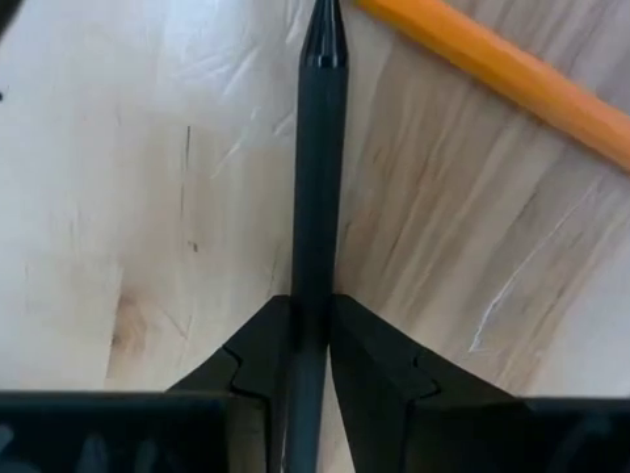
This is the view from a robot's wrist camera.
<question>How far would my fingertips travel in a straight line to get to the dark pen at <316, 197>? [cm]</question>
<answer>3.4 cm</answer>
